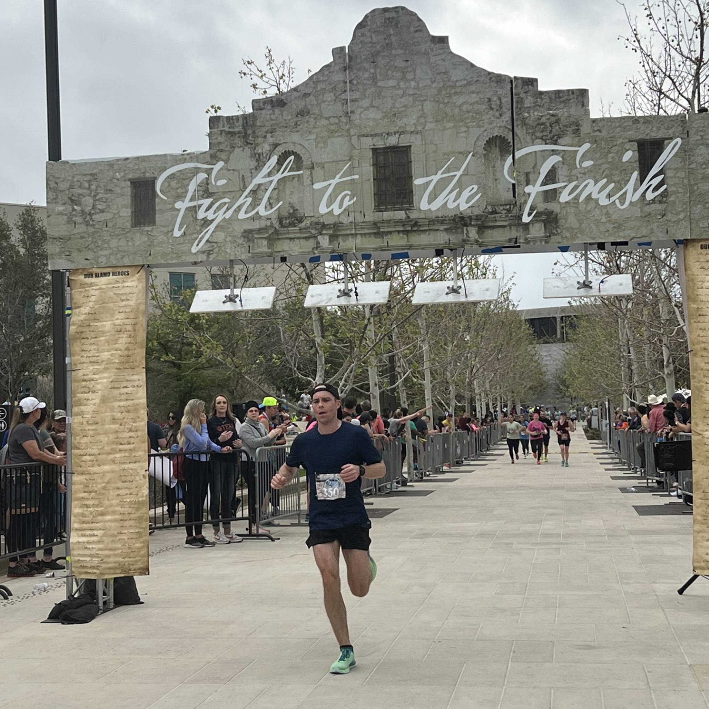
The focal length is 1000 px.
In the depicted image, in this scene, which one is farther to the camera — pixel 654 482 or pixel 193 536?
pixel 654 482

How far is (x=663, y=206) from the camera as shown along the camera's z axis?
863cm

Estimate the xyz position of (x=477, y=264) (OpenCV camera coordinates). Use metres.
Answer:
(3.57, -2.62, 29.14)

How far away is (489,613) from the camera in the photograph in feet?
28.1

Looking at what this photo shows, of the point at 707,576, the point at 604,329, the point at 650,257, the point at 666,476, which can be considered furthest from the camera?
the point at 604,329

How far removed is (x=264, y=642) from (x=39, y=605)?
3089 millimetres

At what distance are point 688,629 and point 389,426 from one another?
52.0ft

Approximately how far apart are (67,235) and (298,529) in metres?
7.34

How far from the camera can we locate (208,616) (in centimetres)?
882

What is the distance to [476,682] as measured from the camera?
6.39m

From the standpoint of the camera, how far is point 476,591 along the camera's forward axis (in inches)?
379

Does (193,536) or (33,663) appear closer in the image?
(33,663)

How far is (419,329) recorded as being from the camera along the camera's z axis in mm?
33969

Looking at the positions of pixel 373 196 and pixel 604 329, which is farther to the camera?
pixel 604 329

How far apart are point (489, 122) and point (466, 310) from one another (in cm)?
3421

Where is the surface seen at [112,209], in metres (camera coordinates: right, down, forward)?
(-2.29, -1.38, 9.52)

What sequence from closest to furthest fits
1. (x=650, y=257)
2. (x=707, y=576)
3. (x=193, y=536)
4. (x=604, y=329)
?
1. (x=707, y=576)
2. (x=193, y=536)
3. (x=650, y=257)
4. (x=604, y=329)

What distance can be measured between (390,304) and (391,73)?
48.7ft

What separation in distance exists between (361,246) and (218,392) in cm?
3257

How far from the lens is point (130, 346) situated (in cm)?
925

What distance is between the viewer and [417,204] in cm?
899

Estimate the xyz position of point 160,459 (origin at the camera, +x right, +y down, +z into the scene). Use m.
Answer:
(-2.76, 1.49, 14.24)

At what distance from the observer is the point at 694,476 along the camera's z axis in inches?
332
